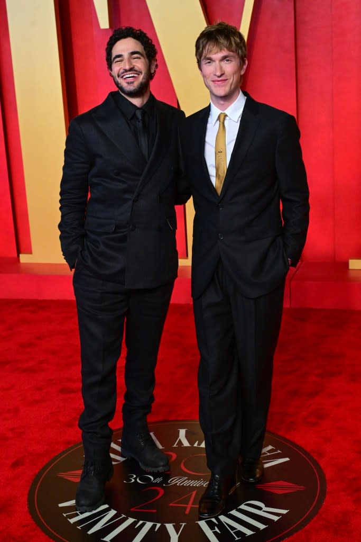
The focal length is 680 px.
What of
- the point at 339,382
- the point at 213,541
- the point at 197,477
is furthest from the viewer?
the point at 339,382

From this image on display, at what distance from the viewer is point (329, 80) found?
5512mm

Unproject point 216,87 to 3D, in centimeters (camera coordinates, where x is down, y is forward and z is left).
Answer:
(-63, 233, -12)

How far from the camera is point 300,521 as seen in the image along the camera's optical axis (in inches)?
95.7

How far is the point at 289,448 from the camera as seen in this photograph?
3000 mm

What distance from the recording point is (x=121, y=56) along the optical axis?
2.50 meters

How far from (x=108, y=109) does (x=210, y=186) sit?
534 mm

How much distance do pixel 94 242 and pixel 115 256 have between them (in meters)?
0.11

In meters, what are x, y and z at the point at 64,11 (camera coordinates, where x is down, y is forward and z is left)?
(-2.31, 6.07, 1.03)

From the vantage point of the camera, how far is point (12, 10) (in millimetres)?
5906

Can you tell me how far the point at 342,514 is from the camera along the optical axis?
2451 mm

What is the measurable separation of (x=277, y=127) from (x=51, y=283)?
373 cm

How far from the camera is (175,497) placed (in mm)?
2619

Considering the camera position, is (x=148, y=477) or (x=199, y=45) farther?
(x=148, y=477)

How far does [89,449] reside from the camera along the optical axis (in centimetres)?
266

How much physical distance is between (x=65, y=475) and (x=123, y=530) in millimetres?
529

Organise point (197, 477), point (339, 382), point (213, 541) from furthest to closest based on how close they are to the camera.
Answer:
point (339, 382), point (197, 477), point (213, 541)

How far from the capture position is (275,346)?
2.61 m

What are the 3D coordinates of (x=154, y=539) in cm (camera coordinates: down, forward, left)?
(93, 236, 9)

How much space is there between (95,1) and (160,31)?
629 mm

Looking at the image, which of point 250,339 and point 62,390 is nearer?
point 250,339

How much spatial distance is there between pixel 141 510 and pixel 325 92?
159 inches

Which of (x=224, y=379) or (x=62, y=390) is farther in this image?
(x=62, y=390)
